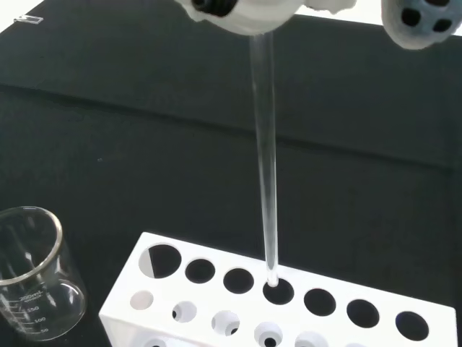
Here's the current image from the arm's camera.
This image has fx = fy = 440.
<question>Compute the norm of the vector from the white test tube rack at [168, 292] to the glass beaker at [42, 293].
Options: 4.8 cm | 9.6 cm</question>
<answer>9.6 cm</answer>
